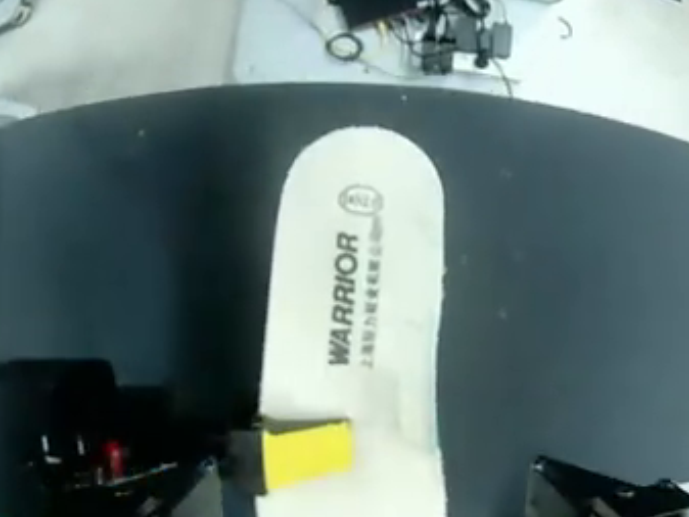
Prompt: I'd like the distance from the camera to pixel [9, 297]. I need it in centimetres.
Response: Around 37.9 centimetres

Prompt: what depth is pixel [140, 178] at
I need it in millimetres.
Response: Around 351 millimetres

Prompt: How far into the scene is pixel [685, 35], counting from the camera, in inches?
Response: Around 36.8 inches

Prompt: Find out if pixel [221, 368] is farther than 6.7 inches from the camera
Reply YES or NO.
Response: YES

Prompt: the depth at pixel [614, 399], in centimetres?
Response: Around 32.7 centimetres

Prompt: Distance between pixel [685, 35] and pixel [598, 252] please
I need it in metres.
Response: Around 1.311 metres

